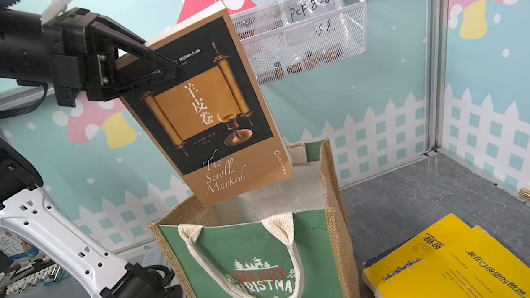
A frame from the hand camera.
Prompt: I'm curious, is the brown book narrower than 6cm? Answer yes or no.
Response: No.

Prompt: quick one: in the image, would the brown book go down or up to get to the canvas bag at 260,253?
Response: Down.

Prompt: To head to the white handle, should the brown book move down or up in the image?
Response: Down.

